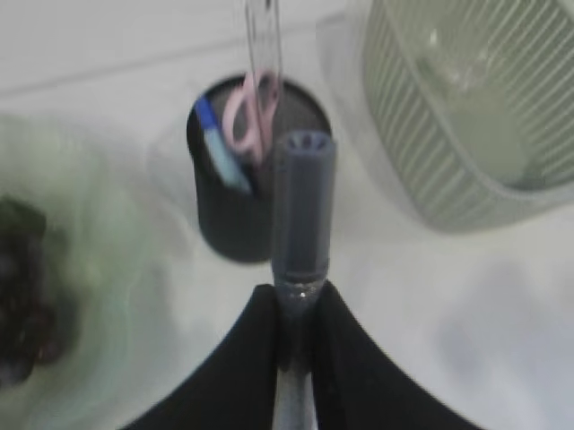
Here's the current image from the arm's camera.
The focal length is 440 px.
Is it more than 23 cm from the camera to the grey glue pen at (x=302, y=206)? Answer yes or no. no
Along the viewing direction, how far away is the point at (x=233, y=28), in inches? 16.9 in
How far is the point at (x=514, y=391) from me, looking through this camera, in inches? 12.2 in
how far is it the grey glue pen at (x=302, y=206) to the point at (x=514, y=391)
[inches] 11.7 in
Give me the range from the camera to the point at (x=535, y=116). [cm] 39.7 cm
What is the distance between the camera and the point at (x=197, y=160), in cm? 24.4 cm
